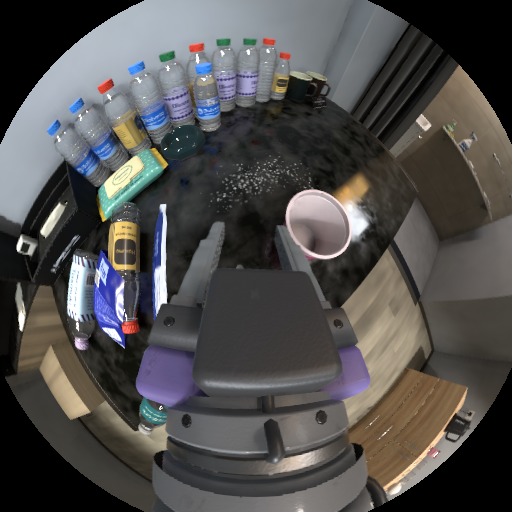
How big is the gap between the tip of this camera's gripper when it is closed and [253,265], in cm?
12.3

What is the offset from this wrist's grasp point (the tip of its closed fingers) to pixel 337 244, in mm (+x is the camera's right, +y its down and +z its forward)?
(122, 8, 54)

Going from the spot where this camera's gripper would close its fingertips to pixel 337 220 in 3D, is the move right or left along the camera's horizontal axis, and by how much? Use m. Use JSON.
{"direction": "right", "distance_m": 0.128}

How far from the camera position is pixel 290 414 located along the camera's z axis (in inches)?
0.96

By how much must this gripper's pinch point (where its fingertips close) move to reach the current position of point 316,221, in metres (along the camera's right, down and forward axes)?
(0.110, -0.034, 0.105)

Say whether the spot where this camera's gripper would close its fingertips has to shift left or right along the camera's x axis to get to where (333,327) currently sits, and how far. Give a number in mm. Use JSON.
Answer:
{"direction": "right", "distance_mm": 37}

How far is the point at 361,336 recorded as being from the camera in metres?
1.009

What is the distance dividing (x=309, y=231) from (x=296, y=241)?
12.3 cm

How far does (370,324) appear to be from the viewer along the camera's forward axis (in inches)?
40.60

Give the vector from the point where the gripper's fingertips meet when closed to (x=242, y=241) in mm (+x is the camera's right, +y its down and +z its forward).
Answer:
(-17, 0, 122)

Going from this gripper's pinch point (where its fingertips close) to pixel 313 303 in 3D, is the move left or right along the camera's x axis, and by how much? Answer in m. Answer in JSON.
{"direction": "right", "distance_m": 0.021}

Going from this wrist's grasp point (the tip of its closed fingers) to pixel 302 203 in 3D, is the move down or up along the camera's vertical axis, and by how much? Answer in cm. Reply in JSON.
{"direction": "up", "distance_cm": 5.3}

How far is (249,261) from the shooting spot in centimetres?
28.3

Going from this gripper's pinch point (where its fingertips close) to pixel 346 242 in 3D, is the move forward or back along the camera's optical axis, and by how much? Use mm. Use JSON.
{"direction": "forward", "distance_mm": 34}

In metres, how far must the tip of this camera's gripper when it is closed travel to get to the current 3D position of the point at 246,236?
0.125

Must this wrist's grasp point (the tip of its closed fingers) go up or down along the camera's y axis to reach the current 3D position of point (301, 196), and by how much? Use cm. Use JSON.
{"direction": "up", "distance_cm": 5.6}

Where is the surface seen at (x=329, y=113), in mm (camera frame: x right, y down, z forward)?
(260, -505, 403)

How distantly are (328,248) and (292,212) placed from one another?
0.078 m

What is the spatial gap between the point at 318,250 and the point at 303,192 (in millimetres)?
111

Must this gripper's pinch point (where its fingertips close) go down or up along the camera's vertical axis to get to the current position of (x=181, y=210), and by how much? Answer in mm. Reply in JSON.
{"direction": "up", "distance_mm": 61}
